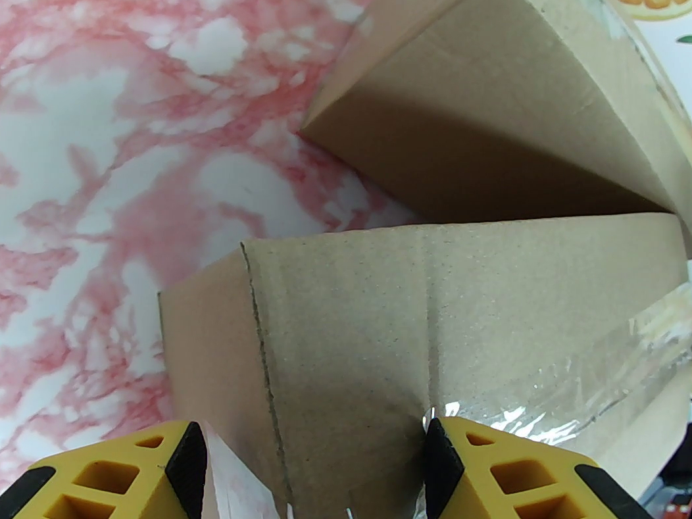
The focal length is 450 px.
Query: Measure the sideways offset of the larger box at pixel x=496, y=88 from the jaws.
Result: 3.5 in to the right.
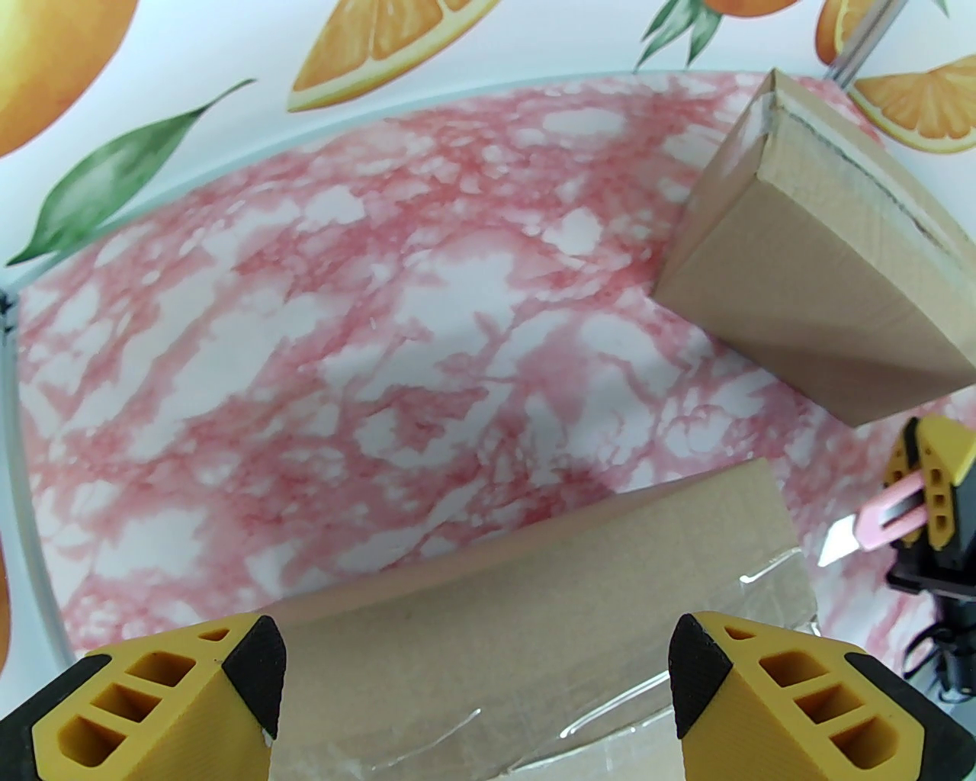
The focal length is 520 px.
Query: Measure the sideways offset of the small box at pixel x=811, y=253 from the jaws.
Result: 8.0 in to the right.
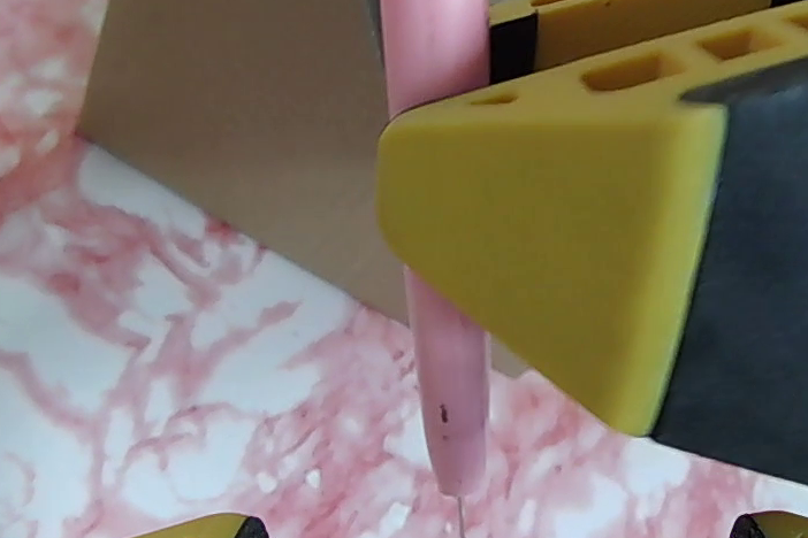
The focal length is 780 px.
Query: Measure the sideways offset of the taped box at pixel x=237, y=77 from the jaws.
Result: 3.0 in to the left.
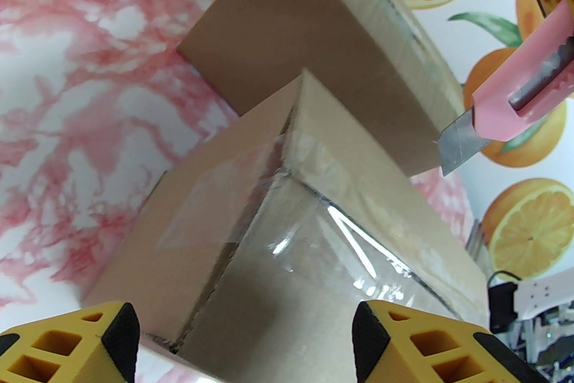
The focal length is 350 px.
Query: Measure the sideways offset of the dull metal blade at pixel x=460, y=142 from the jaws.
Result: 3.2 in to the right.
